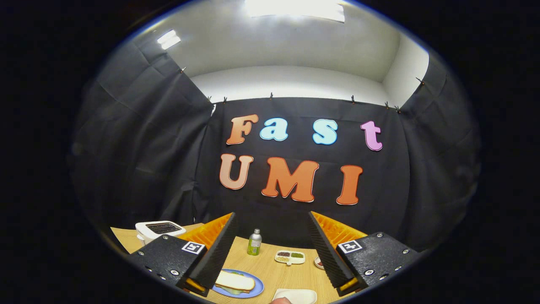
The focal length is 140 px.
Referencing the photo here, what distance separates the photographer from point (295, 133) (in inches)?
43.80

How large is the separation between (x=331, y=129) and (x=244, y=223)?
1096 millimetres

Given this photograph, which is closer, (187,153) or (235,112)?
(187,153)

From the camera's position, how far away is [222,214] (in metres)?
1.030

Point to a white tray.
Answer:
(297, 294)

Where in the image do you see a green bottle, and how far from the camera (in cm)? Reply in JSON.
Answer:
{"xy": [254, 242], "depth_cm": 56.1}

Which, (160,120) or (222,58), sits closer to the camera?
(160,120)

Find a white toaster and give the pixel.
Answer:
[159, 230]

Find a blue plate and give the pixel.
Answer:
[253,290]

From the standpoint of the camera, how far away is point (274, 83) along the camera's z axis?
227.1 cm

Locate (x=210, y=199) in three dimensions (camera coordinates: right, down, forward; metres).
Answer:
(-0.582, 0.441, 1.130)

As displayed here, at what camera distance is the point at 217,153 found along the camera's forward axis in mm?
1250

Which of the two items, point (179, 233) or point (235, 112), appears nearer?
point (179, 233)

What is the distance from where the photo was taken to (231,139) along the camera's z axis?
125.4cm

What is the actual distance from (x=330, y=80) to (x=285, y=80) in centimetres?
90.4

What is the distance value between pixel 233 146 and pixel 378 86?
3.332 meters

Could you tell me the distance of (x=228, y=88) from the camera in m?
2.392

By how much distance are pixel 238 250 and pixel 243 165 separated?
73.0cm

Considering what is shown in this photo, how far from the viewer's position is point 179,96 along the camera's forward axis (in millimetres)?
953

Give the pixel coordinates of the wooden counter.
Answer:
[274, 274]

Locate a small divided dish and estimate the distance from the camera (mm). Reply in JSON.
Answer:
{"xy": [290, 256], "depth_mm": 547}

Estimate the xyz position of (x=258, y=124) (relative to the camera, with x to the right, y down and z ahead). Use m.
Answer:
(-0.141, -0.348, 1.256)

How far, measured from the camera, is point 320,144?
1.024 metres
